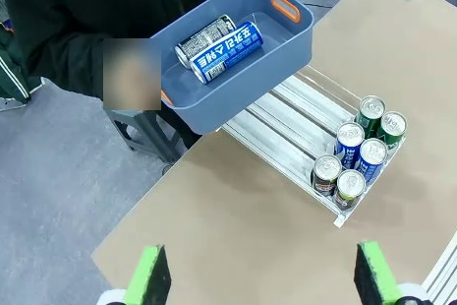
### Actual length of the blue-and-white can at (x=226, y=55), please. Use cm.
around 13.5 centimeters

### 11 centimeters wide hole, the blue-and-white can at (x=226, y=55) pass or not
yes

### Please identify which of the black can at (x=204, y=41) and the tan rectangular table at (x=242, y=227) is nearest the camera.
the black can

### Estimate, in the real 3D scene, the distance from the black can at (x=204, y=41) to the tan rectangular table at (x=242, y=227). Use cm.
around 38.8 centimeters

